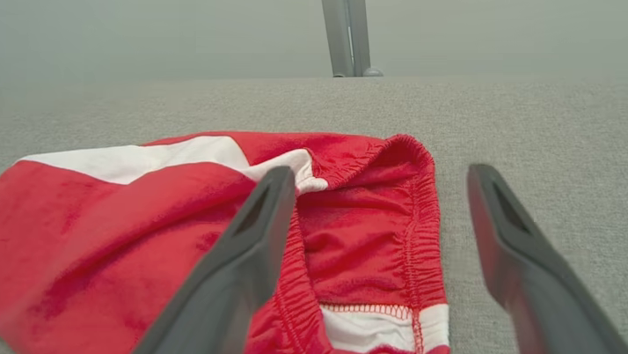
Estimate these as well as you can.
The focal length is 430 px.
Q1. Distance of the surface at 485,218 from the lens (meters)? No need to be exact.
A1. 0.09 m.

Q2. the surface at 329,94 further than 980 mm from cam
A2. No.

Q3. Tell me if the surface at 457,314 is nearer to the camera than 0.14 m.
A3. No.

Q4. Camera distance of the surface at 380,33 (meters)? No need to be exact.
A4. 0.72 m.

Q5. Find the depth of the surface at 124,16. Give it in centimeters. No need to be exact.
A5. 82 cm.

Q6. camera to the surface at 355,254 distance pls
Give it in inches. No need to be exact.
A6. 9 in.

